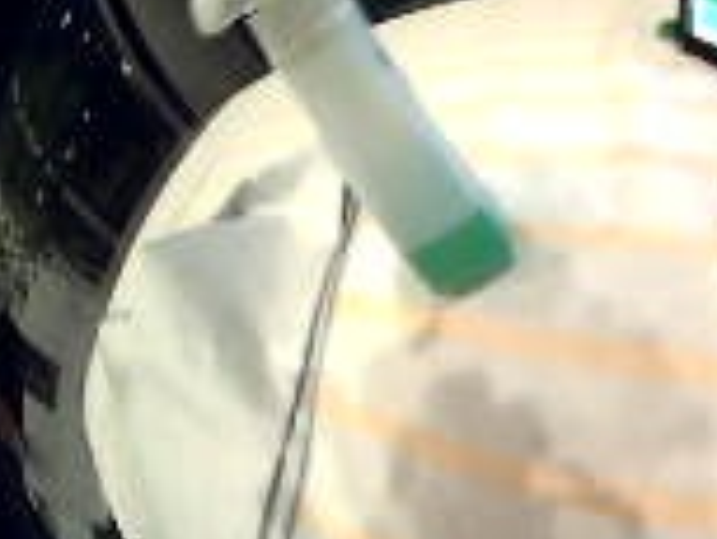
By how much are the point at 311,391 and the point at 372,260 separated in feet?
0.315

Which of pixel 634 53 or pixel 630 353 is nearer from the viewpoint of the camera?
pixel 630 353

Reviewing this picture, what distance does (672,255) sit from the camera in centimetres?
15.2

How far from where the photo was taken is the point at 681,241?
152mm

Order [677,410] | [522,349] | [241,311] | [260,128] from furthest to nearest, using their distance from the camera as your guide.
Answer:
[260,128] → [241,311] → [522,349] → [677,410]

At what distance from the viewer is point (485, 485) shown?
164 mm

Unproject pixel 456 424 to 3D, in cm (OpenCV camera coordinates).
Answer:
(4.5, 7.9, 18.6)

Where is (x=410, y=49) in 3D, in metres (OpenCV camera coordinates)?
(0.036, -0.254, 0.414)

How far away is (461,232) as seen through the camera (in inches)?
7.39

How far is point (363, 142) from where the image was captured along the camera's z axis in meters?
0.161

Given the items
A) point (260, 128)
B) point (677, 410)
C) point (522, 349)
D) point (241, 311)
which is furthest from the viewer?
point (260, 128)

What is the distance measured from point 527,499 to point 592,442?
0.042 metres

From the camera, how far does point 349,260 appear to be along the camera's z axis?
0.933 feet

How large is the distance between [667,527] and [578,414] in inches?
2.79

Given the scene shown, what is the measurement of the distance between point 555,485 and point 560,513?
0.047 feet

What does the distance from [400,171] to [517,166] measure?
116mm

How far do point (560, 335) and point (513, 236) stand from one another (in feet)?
0.227

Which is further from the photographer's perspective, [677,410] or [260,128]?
[260,128]

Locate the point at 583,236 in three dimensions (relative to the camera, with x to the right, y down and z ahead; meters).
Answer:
(0.124, -0.019, 0.188)

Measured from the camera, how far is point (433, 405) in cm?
19.8

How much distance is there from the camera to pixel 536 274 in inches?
7.70

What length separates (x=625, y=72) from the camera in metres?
0.228
